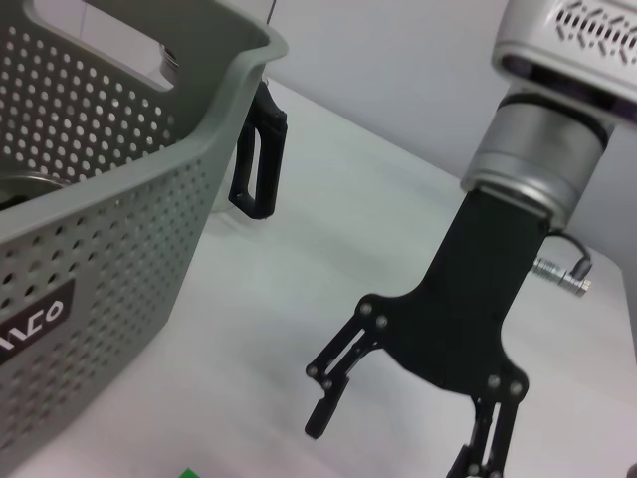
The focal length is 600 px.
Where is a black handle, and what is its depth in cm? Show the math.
Location: (266, 119)
Endpoints: (249, 216), (269, 95)
Apparent size = sqrt((269 - 249)^2 + (216 - 95)^2) = 123 px
Real size: about 10.1 cm
Depth = focal length * real size / apparent size = 600 * 10.1 / 123 = 49.3 cm
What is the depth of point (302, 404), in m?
0.38
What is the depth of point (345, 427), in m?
0.38
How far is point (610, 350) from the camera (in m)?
0.60
